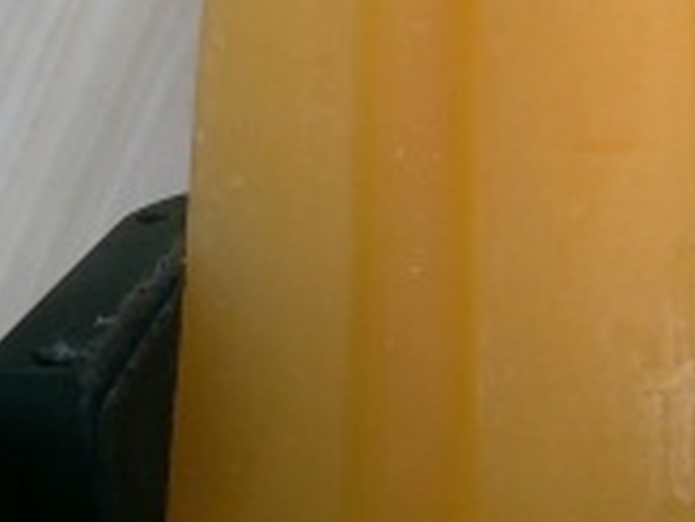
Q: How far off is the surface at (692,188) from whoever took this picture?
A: 2.9 in
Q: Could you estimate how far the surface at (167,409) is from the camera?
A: 3.1 in
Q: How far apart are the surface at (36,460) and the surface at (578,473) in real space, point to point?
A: 1.6 in
